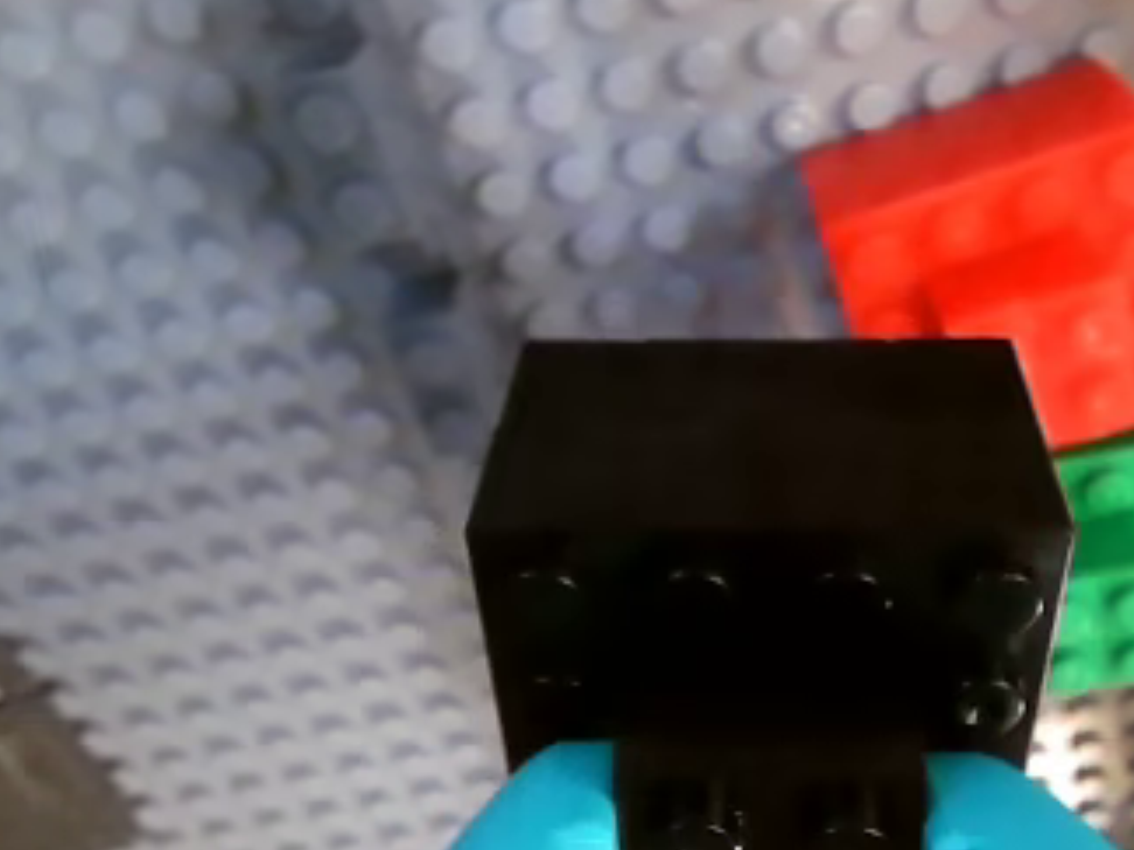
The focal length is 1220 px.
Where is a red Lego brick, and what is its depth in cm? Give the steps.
Pixel: (1013, 218)
Opposite edges: (972, 103), (1070, 446)
Apparent size = √((1070 - 972)² + (446 - 103)²) = 357 px
True size ≈ 3.3 cm
Distance from the camera = focal length · true size / apparent size = 1220 · 3.3 / 357 = 11.3 cm
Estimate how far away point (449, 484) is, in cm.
14.1
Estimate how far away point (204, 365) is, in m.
0.130
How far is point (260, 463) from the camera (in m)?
0.137
